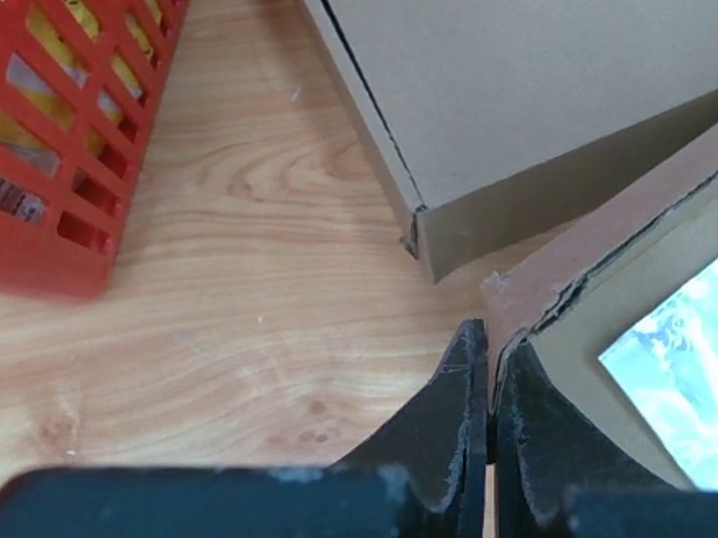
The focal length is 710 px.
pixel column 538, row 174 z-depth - 22.8cm
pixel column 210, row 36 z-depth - 31.4cm
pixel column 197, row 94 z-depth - 30.8cm
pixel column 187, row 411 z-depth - 27.7cm
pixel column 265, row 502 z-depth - 3.5cm
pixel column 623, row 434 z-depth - 25.4cm
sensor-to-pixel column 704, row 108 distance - 23.1cm
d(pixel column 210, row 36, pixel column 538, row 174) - 16.2cm
